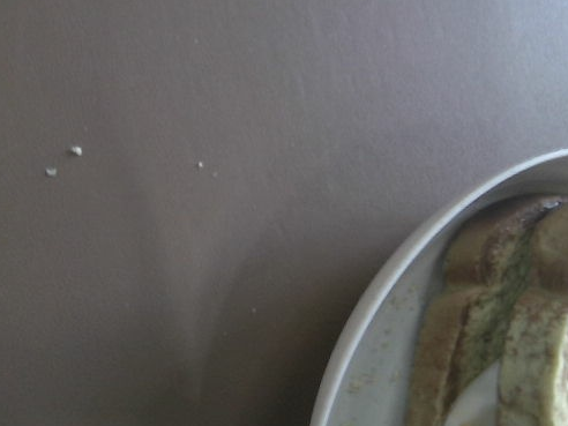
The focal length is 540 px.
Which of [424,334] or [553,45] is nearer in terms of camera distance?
[424,334]

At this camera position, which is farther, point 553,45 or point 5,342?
point 553,45

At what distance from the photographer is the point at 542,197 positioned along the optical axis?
0.177 m

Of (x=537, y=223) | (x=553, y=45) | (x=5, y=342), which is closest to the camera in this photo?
(x=5, y=342)

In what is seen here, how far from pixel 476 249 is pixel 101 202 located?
0.111 metres

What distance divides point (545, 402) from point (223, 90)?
12.2 cm

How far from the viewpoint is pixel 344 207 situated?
7.14 inches

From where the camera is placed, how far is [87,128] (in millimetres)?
148

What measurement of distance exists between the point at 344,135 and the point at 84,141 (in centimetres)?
8.3

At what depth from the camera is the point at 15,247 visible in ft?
0.466

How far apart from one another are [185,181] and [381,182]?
0.069 meters

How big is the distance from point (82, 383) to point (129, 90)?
0.084 meters

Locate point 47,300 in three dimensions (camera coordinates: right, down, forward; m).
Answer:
(-0.065, 0.024, 0.146)

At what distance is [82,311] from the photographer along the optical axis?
0.149m

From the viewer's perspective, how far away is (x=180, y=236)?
0.159 m

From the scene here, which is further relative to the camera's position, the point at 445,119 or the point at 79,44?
the point at 445,119

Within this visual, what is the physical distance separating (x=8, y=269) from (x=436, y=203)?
14.1 cm

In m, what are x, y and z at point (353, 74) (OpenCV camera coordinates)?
(0.023, -0.046, 0.181)

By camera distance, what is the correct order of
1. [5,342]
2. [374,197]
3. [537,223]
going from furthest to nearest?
[374,197] → [537,223] → [5,342]

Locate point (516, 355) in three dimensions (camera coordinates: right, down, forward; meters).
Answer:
(0.062, 0.038, 0.146)

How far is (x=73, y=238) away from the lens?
0.484 feet

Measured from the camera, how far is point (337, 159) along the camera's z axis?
0.180 meters

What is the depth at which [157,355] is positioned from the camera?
15.8 cm
